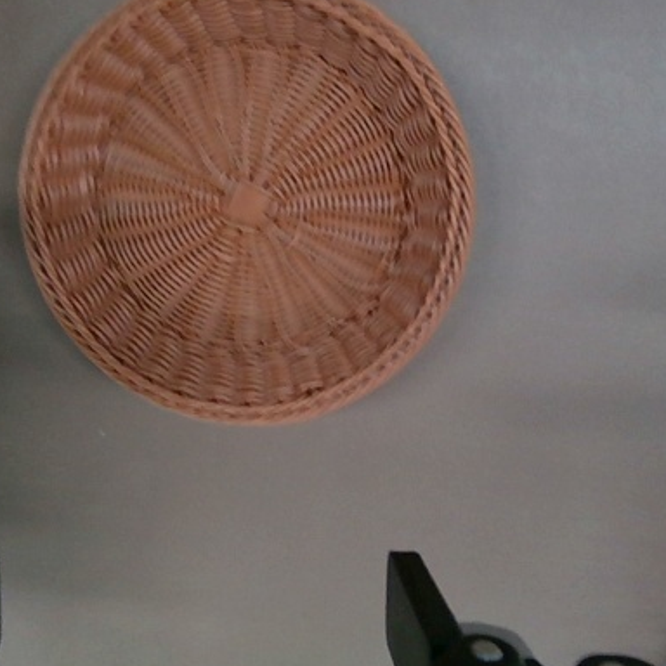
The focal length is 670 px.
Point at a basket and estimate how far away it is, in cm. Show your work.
Pixel: (245, 165)
Edge pixels: (21, 195), (472, 195)
Size in pixels = 472 - 21 = 451 px
Actual size ~ 29.0 cm
Depth = focal length * actual size / size in pixels = 670 * 29.0 / 451 = 43.1 cm
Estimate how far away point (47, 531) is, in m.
0.55
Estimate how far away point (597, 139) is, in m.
0.47
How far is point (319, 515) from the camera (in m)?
0.54
